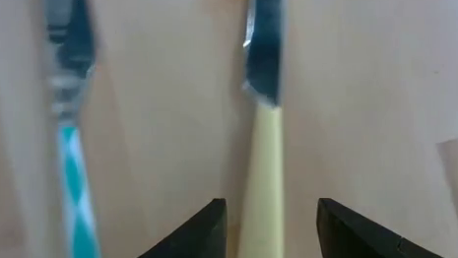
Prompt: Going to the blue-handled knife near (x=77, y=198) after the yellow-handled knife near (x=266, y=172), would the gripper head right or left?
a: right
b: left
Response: b

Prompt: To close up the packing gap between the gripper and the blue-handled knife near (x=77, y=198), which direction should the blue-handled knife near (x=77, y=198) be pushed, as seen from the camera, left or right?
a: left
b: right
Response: b

